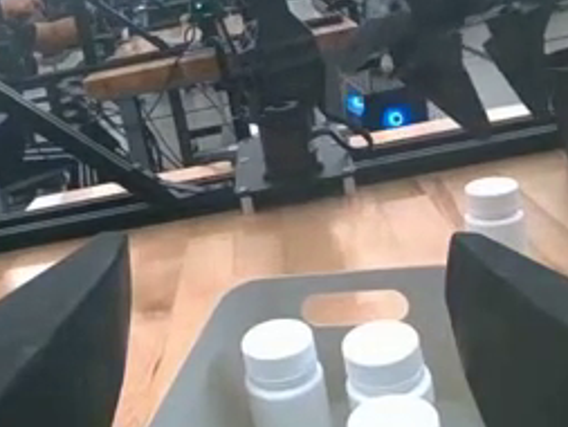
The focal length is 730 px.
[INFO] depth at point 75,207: 811 mm
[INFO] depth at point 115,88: 1867 mm
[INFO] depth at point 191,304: 585 mm
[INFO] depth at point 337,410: 406 mm
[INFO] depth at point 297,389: 368 mm
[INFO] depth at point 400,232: 648 mm
